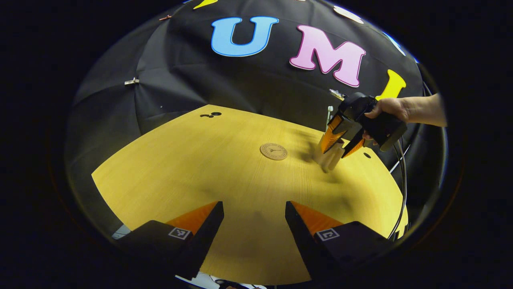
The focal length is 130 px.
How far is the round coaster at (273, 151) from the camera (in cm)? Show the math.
Real span ~ 9.0 cm
Opposite edges: (260, 148), (287, 154)
Apparent span = sqrt((287 - 260)**2 + (154 - 148)**2) = 28 px
Distance from the camera = focal length * real span / apparent span = 130 * 9.0 / 28 = 41.8 cm
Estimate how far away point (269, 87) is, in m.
0.553
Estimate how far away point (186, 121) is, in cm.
48.1
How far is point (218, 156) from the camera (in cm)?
33.2
